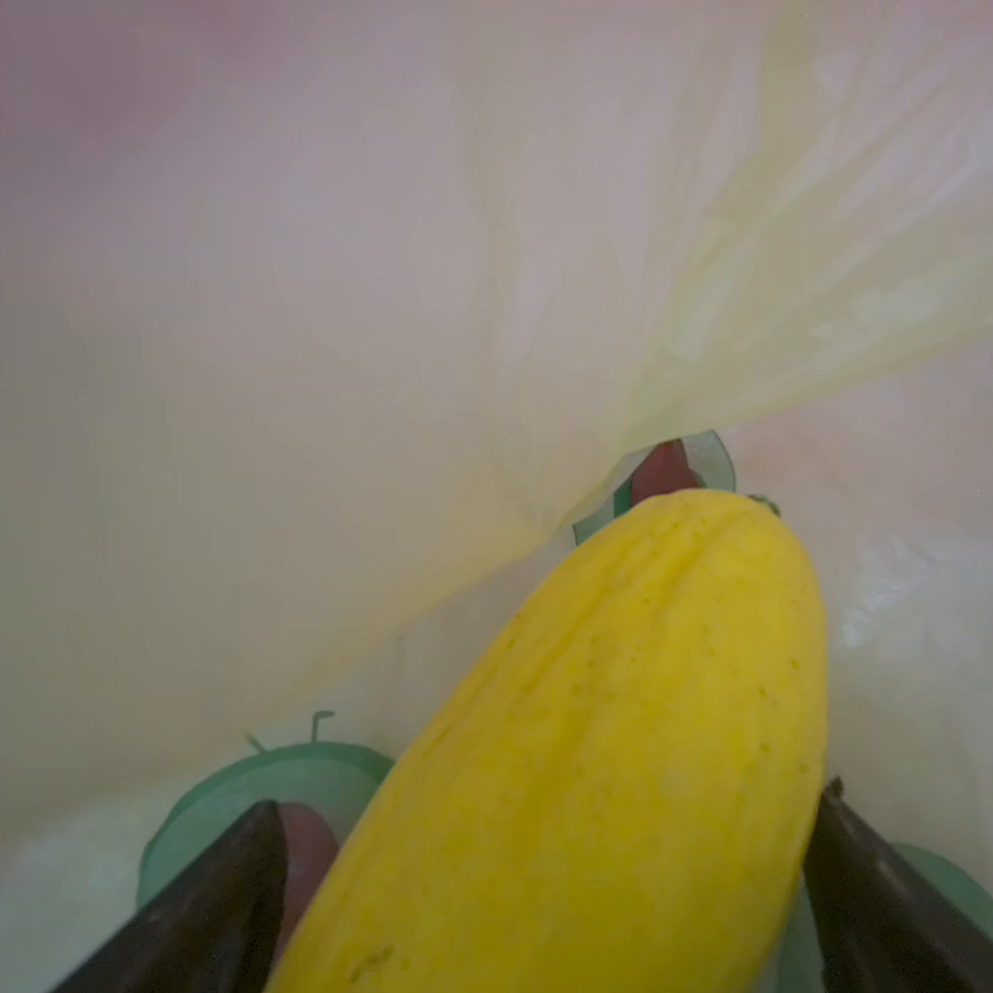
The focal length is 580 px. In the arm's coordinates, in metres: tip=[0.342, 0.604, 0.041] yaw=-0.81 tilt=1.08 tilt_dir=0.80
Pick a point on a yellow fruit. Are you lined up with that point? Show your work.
Yellow fruit: pixel (603, 720)
Going straight down, the gripper lands at: (534, 828)
Offset right in the picture ≈ 0.012 m
Offset up in the picture ≈ 0.008 m
Picture right, in the arm's axes = (cos(yaw), sin(yaw)) = (cos(-0.81), sin(-0.81)) = (0.689, -0.724)
Picture up, in the arm's axes = (-sin(yaw), cos(yaw)) = (0.724, 0.689)
Move = offset right × picture right + offset up × picture up = 0.012 × (0.689, -0.724) + 0.008 × (0.724, 0.689) = (0.014, -0.003) m
New position = tip + move = (0.342, 0.604) + (0.014, -0.003) = (0.356, 0.601) m
Length of the move = √(0.014² + (-0.003)²) = 0.014 m
Lined up (within 0.02 m)? 0.014 < 0.02, so yes
